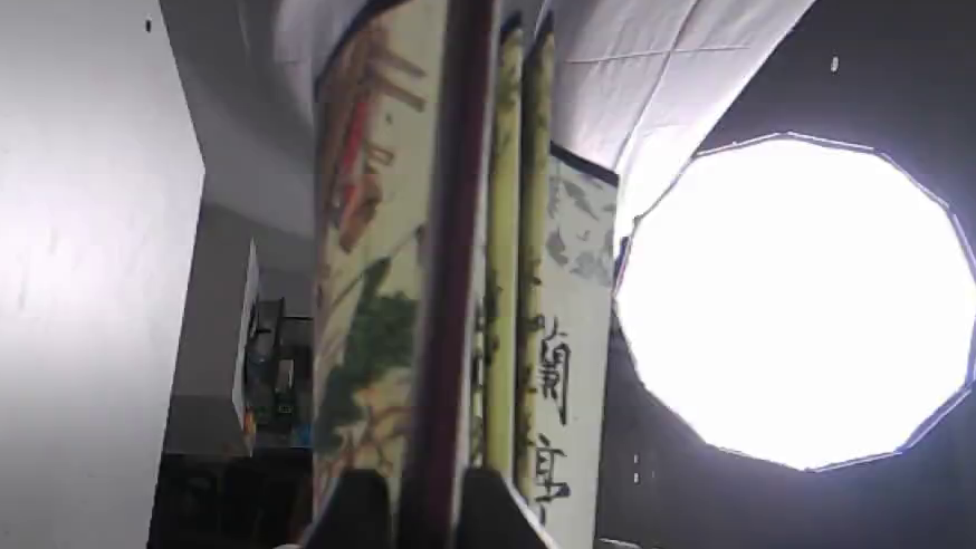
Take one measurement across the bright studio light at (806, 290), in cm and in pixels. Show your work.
Actual size ≈ 93.6 cm
Edge pixels: (766, 460), (842, 143)
Size in the image = sqrt((842 - 766)^2 + (460 - 143)^2) = 326 px
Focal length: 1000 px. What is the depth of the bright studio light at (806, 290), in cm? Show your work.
Depth = focal length * actual size / size in the image = 1000 * 93.6 / 326 = 287.1 cm
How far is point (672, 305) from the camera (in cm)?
292.8
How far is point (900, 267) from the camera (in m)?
2.856
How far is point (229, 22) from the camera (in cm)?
166.9
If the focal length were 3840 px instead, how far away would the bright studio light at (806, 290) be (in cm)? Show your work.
Depth = focal length * actual size / size in the image = 3840 * 93.6 / 326 = 1102.5 cm
